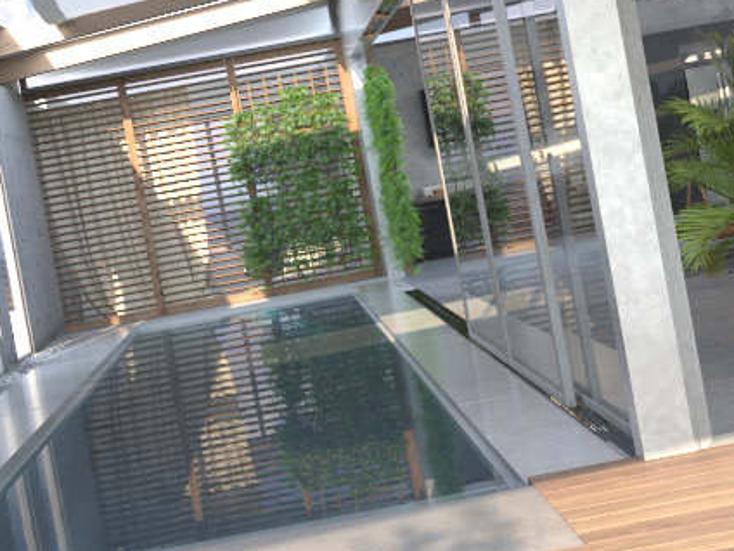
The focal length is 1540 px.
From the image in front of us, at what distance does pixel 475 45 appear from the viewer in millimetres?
8517

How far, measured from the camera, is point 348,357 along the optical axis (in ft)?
39.4

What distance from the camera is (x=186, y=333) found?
1692cm

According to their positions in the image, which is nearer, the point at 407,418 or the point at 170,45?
the point at 407,418

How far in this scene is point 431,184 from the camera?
21.3 metres

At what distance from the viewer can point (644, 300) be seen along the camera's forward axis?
6.09 metres

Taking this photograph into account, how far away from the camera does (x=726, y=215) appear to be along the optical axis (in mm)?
6152

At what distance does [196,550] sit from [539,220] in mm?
2630

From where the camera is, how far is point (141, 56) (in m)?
19.2

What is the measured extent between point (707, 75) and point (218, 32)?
1374cm

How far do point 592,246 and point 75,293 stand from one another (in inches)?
586

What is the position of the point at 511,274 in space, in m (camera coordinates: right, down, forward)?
(0.82, -0.01, 8.77)

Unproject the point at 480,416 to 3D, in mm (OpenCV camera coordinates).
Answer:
(581, 722, 7969)

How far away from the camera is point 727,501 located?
5.28m

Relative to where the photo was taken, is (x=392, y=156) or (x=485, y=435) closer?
(x=485, y=435)

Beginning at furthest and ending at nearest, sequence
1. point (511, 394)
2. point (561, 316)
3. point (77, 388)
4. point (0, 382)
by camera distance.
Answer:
point (0, 382), point (77, 388), point (511, 394), point (561, 316)

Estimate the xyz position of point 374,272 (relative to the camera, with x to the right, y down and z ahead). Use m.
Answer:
(0.10, -0.04, 19.67)

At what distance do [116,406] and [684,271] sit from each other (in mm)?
6328

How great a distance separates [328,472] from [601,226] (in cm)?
214

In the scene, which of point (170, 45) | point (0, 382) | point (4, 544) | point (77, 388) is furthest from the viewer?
point (170, 45)

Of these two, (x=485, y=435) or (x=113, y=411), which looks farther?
(x=113, y=411)

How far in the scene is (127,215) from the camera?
19.4 meters

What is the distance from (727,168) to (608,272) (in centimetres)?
63
